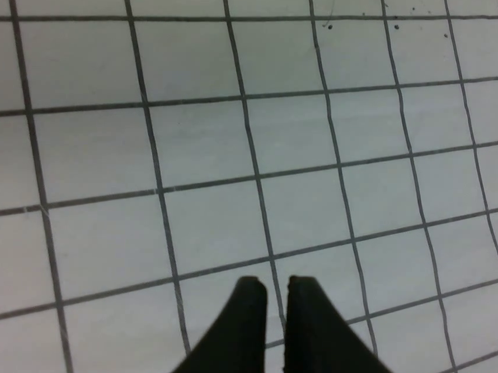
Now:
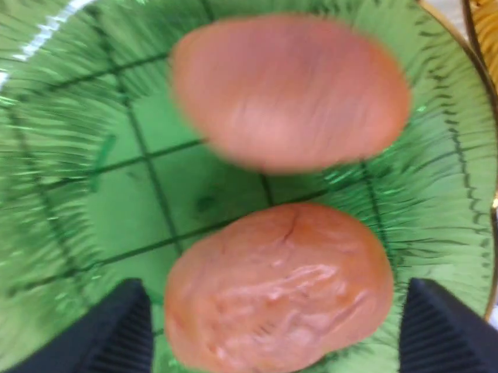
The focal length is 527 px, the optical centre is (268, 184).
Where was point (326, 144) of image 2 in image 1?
out of view
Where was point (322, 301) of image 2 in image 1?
out of view
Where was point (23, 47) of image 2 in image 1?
out of view
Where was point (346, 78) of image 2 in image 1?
out of view
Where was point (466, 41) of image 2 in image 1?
out of view
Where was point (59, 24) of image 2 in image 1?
out of view
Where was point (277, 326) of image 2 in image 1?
out of view
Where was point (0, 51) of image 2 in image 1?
out of view
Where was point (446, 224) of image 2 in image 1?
out of view
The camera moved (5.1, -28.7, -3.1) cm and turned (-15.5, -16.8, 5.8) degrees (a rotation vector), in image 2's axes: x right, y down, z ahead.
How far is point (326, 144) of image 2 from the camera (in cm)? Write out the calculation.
In image 1: out of view, so can't triangulate
Depth by eye ≈ 19.3 cm
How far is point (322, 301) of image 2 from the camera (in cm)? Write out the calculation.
In image 1: out of view, so can't triangulate
Depth by eye ≈ 19.0 cm
